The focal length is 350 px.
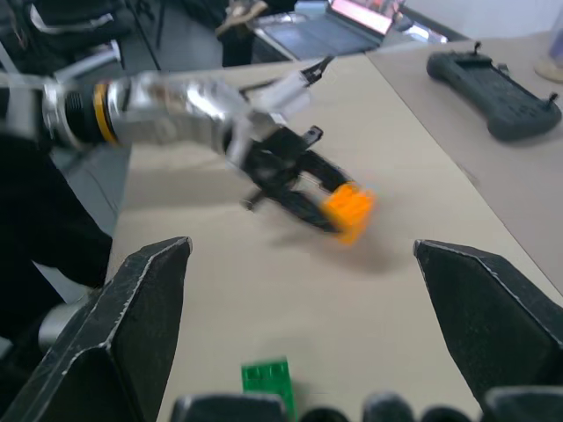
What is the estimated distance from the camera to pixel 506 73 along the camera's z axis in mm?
554

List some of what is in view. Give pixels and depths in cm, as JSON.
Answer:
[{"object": "orange-yellow cube", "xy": [347, 204], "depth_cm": 29.7}, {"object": "green cube", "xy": [266, 380], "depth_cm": 21.6}]

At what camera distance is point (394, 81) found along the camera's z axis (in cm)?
55.2

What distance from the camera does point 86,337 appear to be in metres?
0.06

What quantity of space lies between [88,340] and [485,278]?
0.08 metres

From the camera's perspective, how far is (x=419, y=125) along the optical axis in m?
0.47

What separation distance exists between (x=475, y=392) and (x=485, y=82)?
53.1 centimetres

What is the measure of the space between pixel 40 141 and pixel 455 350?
37.4 cm

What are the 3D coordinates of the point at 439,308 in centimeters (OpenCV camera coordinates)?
(4.2, 2.5, 9.2)

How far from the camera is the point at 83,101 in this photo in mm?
324

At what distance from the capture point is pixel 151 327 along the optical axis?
0.07 meters

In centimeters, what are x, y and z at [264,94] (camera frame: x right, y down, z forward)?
(-1.3, -10.3, 30.6)

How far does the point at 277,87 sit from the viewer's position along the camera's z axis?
306 mm

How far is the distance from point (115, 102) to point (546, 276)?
1.359 ft

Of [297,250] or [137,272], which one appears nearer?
[137,272]

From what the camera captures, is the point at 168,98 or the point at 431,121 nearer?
the point at 168,98

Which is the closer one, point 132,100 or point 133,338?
point 133,338

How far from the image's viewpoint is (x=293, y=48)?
1030 millimetres
